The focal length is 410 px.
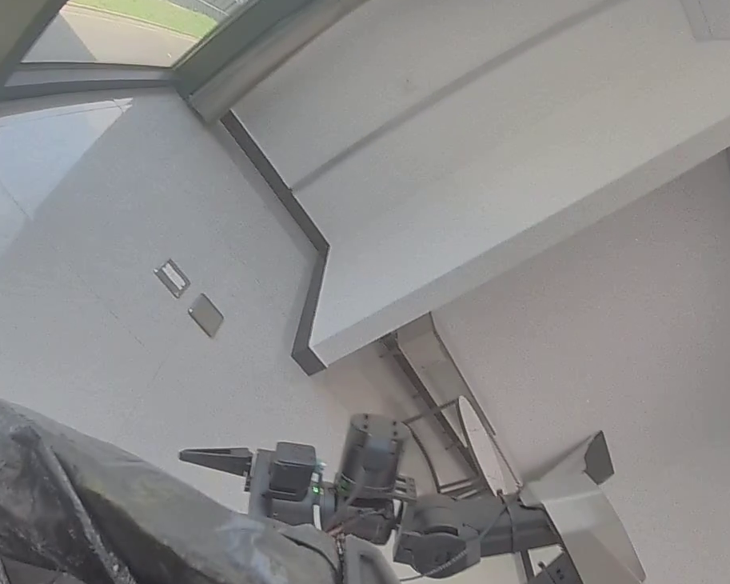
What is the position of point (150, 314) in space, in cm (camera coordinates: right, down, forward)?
(-60.1, 5.5, 107.3)

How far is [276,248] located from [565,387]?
8.102ft

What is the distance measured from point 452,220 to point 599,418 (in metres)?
2.50

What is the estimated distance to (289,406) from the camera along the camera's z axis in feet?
4.87

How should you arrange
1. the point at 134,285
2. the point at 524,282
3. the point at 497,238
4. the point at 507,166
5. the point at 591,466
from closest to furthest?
the point at 134,285, the point at 497,238, the point at 507,166, the point at 524,282, the point at 591,466

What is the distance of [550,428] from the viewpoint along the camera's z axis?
3254 mm

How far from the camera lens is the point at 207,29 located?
1848 millimetres

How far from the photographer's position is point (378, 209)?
8.764 ft

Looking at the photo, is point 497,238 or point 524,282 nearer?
point 497,238

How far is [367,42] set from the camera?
7.314 ft

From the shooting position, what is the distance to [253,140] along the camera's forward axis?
2467 millimetres

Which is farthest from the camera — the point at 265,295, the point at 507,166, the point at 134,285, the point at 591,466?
the point at 591,466

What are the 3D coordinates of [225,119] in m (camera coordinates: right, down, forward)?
(-0.835, -1.068, 2.366)

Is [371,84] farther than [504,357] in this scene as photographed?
No

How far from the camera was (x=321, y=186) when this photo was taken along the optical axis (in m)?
2.62

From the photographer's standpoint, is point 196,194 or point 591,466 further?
point 591,466

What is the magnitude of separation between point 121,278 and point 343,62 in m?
1.89

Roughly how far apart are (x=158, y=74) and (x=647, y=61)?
9.163ft

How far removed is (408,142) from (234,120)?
3.488 ft

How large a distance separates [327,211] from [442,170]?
30.57 inches

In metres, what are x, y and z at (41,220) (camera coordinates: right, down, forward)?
(-0.804, -0.198, 0.855)

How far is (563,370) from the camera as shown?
3.02 meters

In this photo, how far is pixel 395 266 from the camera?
6.206 feet
